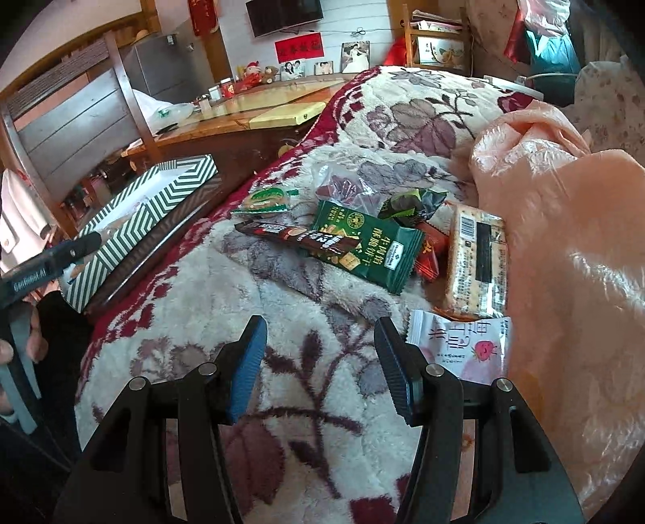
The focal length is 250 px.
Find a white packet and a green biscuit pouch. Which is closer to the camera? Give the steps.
White packet: pixel (473, 350), depth ~ 12.9 cm
Green biscuit pouch: pixel (383, 257), depth ~ 18.3 cm
Comparison: 12.9 < 18.3
Closer to the camera: white packet
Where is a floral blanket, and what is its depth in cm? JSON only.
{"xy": [321, 448], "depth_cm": 12.3}
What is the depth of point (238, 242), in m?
0.233
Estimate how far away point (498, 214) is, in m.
0.194
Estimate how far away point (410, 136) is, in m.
0.377
